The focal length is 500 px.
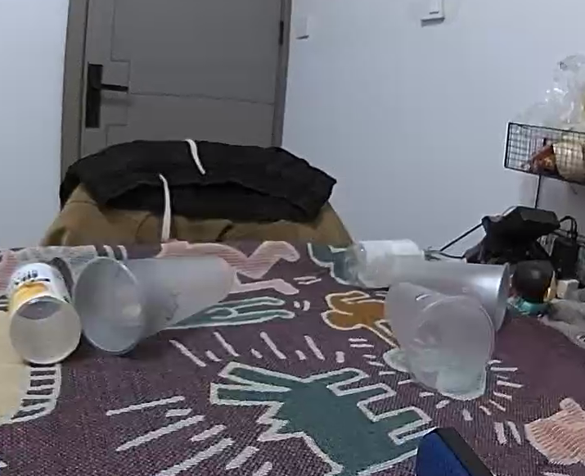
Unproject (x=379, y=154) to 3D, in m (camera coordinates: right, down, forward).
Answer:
(0.278, -0.263, 1.566)

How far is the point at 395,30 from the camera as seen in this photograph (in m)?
1.456

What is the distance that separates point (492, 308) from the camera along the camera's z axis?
22.13 inches

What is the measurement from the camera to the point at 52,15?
153.7 centimetres

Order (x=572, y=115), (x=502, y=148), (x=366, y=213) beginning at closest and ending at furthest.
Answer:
(x=572, y=115) < (x=502, y=148) < (x=366, y=213)

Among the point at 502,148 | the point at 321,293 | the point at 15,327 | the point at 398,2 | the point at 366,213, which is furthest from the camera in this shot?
the point at 366,213

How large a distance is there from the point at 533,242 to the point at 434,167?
1.955ft

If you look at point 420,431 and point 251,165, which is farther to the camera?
point 251,165

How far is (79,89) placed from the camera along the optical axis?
5.402 feet

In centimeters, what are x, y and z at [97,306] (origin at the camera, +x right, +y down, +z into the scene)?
(-17.6, 6.2, 43.0)

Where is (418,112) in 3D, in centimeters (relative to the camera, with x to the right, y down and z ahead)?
(37.2, -36.2, 140.3)

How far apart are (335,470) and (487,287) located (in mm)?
345

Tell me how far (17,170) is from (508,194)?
1576mm

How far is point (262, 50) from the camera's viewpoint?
77.55 inches

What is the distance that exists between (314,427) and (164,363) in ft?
0.492

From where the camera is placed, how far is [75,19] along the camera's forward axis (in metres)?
1.572

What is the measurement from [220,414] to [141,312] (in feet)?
0.376

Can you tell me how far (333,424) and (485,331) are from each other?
0.565 ft

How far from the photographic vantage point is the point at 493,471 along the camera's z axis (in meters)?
0.318

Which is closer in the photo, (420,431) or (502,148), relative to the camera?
(420,431)

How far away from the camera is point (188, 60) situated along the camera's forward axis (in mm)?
1829

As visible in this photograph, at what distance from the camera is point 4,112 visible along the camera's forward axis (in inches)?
60.41
